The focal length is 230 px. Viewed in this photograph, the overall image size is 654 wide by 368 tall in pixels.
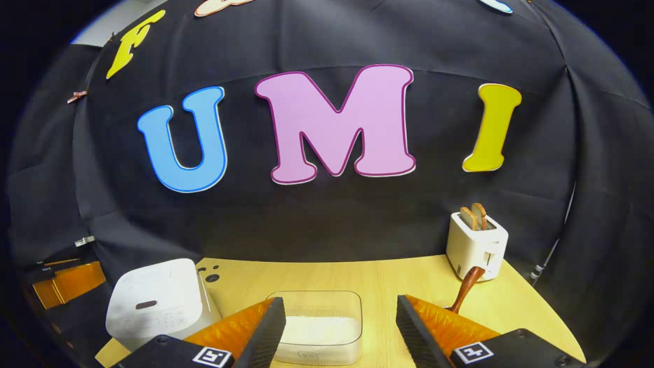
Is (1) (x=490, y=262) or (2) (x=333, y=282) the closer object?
(1) (x=490, y=262)

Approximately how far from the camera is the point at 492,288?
0.432m

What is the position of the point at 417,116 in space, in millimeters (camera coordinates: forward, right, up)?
(494, 217, 189)

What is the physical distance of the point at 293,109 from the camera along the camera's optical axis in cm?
49.7

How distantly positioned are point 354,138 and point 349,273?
17.74 inches

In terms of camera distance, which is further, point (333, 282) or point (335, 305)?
point (333, 282)

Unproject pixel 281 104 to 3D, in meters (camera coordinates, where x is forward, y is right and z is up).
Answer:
(0.493, -0.106, 0.214)

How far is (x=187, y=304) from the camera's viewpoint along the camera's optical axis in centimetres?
27.1

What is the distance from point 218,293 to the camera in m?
0.552

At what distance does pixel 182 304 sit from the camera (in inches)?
10.61

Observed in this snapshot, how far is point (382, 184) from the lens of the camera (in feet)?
1.890

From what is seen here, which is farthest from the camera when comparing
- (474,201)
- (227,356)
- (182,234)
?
(182,234)

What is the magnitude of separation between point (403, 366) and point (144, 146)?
0.915 m

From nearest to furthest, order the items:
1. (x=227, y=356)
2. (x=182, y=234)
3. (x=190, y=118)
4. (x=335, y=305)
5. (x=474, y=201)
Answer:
1. (x=227, y=356)
2. (x=335, y=305)
3. (x=190, y=118)
4. (x=474, y=201)
5. (x=182, y=234)

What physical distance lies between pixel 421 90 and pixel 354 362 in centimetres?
68.4

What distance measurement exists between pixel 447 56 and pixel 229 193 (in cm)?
72.3

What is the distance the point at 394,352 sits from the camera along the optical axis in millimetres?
318

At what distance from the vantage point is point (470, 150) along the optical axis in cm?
52.1

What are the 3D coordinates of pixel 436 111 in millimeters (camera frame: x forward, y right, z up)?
(484, 265, 210)

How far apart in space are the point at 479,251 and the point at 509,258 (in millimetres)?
360

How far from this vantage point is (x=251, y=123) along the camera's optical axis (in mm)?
519

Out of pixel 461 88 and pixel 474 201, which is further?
pixel 474 201

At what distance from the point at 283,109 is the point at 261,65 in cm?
14.4
